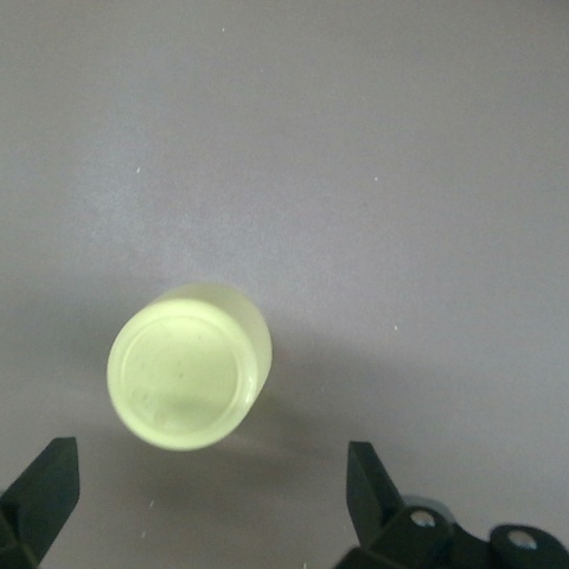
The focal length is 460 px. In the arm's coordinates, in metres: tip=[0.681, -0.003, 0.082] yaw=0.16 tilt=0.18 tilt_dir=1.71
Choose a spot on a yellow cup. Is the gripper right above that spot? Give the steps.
Yellow cup: at (190, 358)
Going straight down, the gripper lands at: (217, 449)
Offset right in the picture ≈ -0.010 m
Offset up in the picture ≈ 0.034 m
Picture right, in the arm's axes = (cos(yaw), sin(yaw)) = (cos(0.16), sin(0.16)) = (0.987, 0.159)
Picture up, in the arm's axes = (-sin(yaw), cos(yaw)) = (-0.159, 0.987)
Move = offset right × picture right + offset up × picture up = -0.010 × (0.987, 0.159) + 0.034 × (-0.159, 0.987) = (-0.015, 0.032) m
New position = tip + move = (0.681, -0.003) + (-0.015, 0.032) = (0.666, 0.029) m
Distance to move = √((-0.015)² + 0.032²) = 0.035 m
Lined up (within 0.02 m)? 0.035 ≥ 0.02, so no
